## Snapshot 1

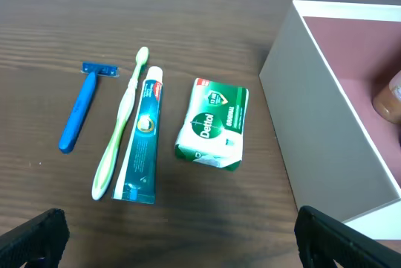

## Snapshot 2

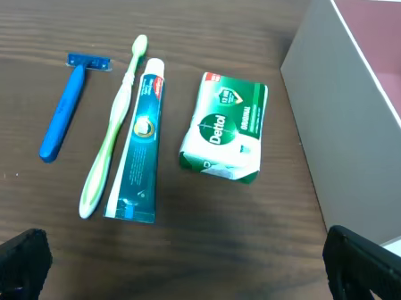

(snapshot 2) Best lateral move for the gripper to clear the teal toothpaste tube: right.
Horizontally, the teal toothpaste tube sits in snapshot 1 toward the left.
